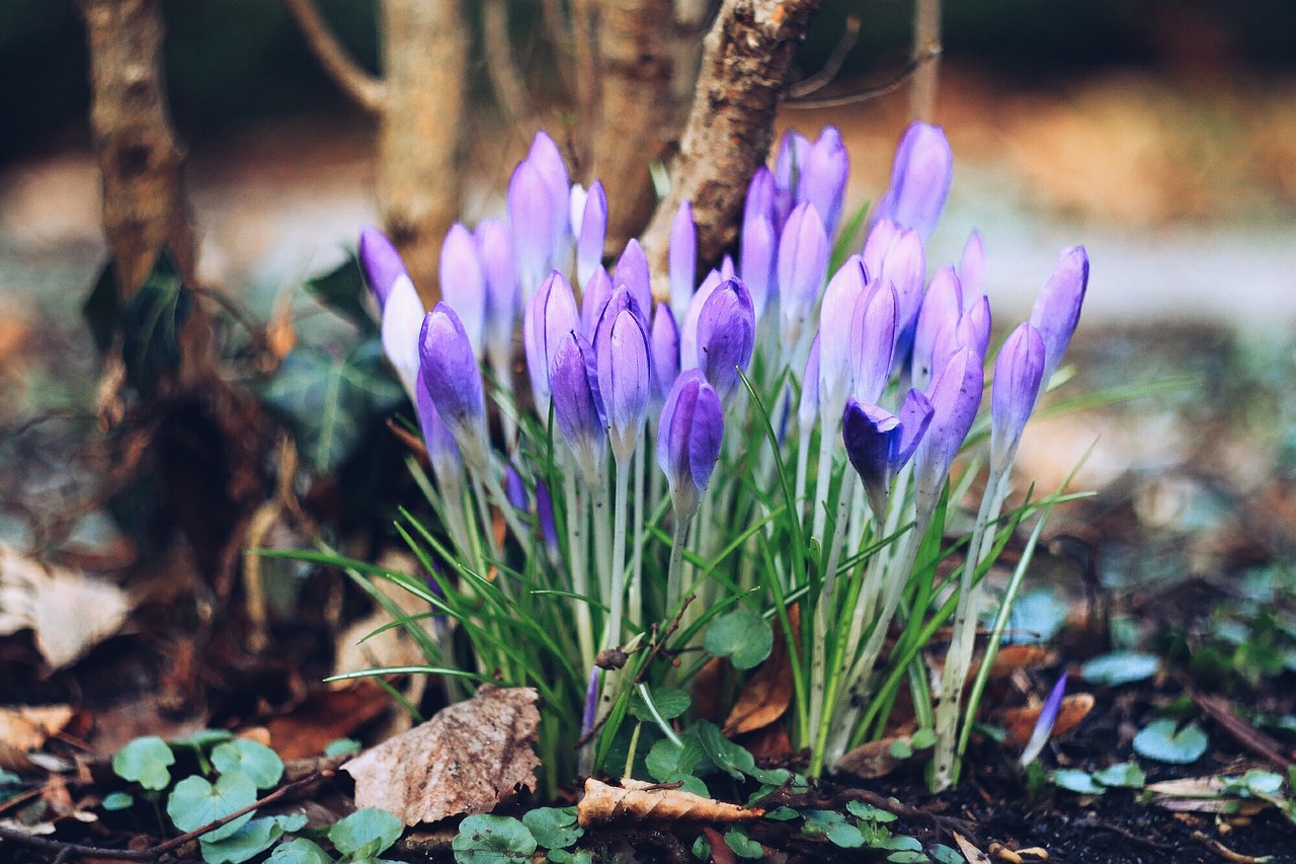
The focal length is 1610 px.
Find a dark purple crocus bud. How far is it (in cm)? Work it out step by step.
Pixel: (454, 382)
Opposite edges: (434, 306), (478, 470)
Apparent size = √((478 − 434)² + (470 − 306)²) = 170 px
True size ≈ 3.3 cm
Distance = focal length × true size ÷ apparent size = 1610 × 3.3 ÷ 170 = 31.3 cm
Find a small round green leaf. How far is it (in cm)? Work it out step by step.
Pixel: (212, 803)
Opposite edges: (166, 812), (255, 794)
Apparent size = √((255 − 166)² + (812 − 794)²) = 91 px
True size ≈ 1.9 cm
Distance = focal length × true size ÷ apparent size = 1610 × 1.9 ÷ 91 = 33.6 cm
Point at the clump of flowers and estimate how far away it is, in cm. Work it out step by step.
Pixel: (734, 445)
Opposite edges: (433, 476), (1024, 424)
Apparent size = √((1024 − 433)² + (476 − 424)²) = 593 px
True size ≈ 12.5 cm
Distance = focal length × true size ÷ apparent size = 1610 × 12.5 ÷ 593 = 33.9 cm
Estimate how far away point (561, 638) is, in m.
0.35
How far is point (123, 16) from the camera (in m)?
0.44
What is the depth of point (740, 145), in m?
0.37
